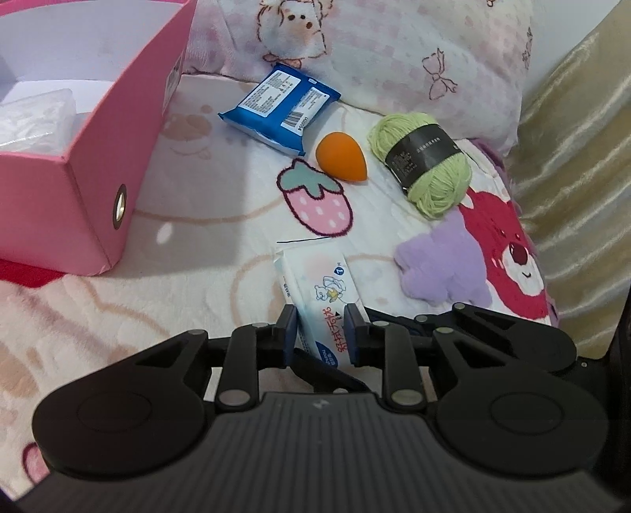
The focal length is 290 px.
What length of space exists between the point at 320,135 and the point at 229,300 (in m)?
0.19

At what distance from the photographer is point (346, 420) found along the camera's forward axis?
54 millimetres

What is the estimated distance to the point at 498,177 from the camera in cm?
42.8

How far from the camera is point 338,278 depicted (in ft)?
0.56

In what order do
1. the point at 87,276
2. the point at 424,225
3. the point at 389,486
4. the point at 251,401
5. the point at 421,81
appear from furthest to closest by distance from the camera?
the point at 421,81
the point at 424,225
the point at 87,276
the point at 251,401
the point at 389,486

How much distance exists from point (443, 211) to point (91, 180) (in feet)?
0.97

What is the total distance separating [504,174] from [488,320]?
1.343 ft

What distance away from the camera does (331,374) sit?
0.418ft

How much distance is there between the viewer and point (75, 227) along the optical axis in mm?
94

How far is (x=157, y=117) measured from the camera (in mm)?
184

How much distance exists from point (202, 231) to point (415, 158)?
0.678 feet

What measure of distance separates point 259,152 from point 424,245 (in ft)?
0.54

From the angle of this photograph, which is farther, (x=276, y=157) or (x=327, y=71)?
(x=327, y=71)

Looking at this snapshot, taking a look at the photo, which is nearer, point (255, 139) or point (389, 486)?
point (389, 486)

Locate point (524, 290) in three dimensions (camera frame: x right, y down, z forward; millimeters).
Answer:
(270, 60, 318)

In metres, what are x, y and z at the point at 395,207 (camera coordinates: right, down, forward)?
(0.076, -0.037, 0.288)

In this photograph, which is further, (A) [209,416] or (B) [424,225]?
(B) [424,225]

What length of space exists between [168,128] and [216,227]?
0.358 feet

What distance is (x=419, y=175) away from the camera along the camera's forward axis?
27.5cm

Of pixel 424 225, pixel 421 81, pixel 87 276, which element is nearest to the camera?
pixel 87 276

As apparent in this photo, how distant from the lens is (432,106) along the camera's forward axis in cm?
36.8

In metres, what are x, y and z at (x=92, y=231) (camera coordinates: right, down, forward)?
(-0.099, -0.006, 0.101)

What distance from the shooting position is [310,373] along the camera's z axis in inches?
5.39
